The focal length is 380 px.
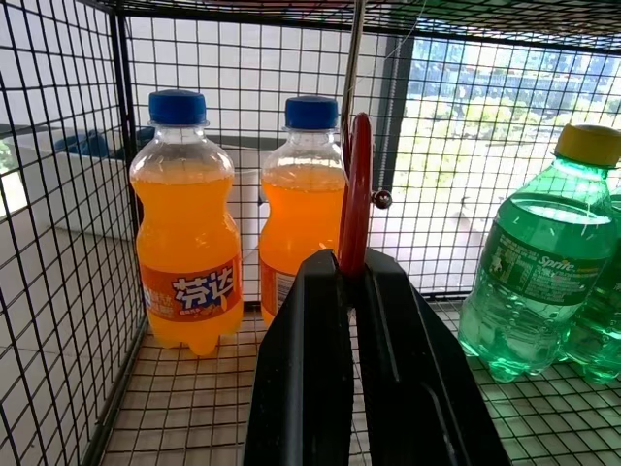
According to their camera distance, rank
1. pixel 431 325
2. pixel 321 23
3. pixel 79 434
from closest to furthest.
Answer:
pixel 431 325
pixel 79 434
pixel 321 23

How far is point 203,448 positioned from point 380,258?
0.549ft

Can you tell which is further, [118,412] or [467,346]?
[467,346]

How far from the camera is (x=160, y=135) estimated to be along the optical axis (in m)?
0.209

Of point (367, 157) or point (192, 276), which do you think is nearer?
point (367, 157)

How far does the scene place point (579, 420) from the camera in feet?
0.738

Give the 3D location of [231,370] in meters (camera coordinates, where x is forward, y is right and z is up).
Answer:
(0.239, -0.050, -0.086)

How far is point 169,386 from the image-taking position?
0.226 m

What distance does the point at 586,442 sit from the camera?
0.697ft

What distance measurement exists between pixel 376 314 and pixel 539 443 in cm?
20.8

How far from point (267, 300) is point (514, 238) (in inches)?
5.88

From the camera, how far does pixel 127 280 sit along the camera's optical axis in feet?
1.020

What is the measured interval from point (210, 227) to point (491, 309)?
180 mm

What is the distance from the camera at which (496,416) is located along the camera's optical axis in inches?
8.79

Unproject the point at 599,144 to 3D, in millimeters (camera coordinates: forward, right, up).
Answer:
(196, 149, 46)

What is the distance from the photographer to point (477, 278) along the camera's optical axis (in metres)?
0.254

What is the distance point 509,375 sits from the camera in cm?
24.5
